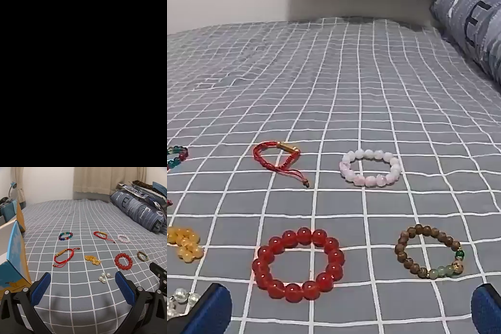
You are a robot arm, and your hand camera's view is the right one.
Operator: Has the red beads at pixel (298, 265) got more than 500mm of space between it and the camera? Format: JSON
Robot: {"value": false}
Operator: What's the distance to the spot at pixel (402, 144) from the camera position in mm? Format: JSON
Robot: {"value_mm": 397}
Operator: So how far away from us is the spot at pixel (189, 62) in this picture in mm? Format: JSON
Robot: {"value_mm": 878}
